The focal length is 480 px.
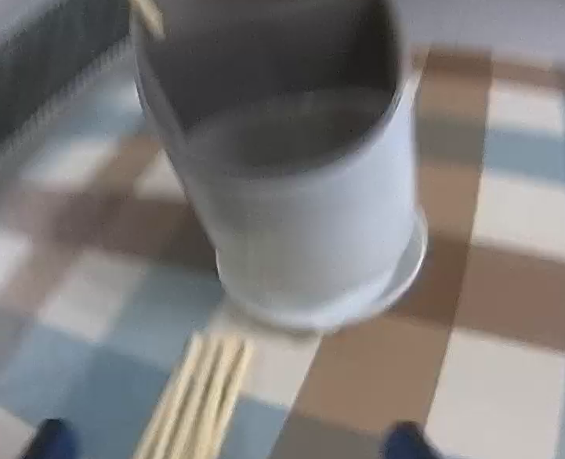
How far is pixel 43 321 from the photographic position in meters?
0.282

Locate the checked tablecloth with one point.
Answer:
(535, 381)

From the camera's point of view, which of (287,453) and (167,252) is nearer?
(287,453)

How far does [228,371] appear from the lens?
22.9 centimetres

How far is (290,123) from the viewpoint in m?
0.184

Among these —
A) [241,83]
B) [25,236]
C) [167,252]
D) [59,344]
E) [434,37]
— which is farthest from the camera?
[434,37]

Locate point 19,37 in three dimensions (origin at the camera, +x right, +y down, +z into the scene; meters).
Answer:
(-0.428, -0.341, 0.684)

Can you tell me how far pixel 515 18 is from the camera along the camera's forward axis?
1.308 m

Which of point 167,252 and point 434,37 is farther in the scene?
point 434,37

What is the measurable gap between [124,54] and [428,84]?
732mm

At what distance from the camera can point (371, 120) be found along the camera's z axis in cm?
17.2

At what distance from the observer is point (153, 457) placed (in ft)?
0.664

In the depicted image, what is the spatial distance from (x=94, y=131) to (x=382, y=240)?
0.352 m

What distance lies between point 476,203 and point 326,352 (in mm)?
137

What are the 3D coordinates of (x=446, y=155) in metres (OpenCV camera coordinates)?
(0.114, -0.053, 0.320)

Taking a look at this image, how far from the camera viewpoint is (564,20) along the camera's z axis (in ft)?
4.161

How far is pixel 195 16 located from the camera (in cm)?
19.1

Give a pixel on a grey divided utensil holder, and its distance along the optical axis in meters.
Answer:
(292, 146), 0.187 meters

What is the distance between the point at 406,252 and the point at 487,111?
0.183 metres
